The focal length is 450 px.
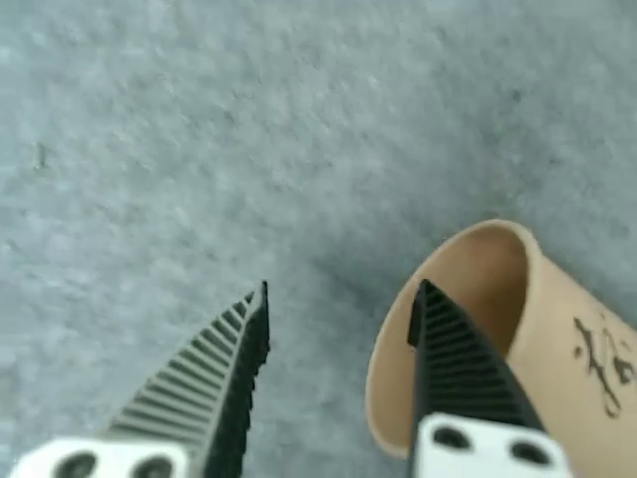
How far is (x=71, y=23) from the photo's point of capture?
6.62 inches

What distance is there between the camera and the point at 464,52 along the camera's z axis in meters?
0.178

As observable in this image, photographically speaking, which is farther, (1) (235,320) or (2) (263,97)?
(2) (263,97)

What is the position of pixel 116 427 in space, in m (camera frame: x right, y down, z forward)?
(-0.035, 0.033, 0.080)

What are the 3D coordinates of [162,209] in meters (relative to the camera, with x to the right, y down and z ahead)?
(-0.057, -0.012, 0.166)

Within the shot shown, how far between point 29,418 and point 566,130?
22.8 centimetres

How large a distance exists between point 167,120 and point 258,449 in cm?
12.5

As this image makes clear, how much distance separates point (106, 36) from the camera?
0.554 feet

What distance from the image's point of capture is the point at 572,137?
179mm

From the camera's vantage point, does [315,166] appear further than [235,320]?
Yes

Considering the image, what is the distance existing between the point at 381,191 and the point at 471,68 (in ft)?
0.201

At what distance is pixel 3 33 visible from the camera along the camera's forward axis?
0.166 meters

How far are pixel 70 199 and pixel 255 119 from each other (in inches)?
2.90

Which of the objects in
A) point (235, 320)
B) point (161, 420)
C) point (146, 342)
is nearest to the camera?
point (161, 420)

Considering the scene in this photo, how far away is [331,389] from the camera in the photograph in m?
0.166

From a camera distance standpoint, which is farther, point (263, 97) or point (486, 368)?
point (263, 97)

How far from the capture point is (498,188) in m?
0.176

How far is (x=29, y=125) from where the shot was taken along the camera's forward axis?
0.542ft

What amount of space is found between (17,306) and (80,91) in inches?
3.20

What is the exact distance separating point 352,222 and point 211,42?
87 mm

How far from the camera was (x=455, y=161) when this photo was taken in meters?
0.175

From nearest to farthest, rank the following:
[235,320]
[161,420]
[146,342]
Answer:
[161,420] → [235,320] → [146,342]

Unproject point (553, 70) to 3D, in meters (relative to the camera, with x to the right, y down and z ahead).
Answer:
(0.095, -0.069, 0.181)
